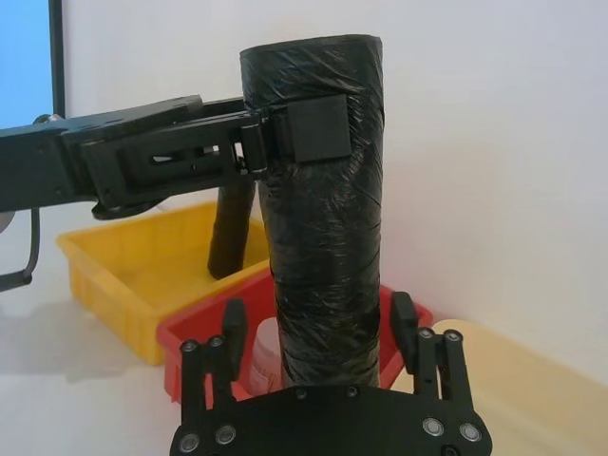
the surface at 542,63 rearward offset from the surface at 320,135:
20.1 centimeters
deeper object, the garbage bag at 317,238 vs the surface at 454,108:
The surface at 454,108
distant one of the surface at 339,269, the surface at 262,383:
The surface at 262,383
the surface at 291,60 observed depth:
10.8 centimeters
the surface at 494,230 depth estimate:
38.0 centimeters
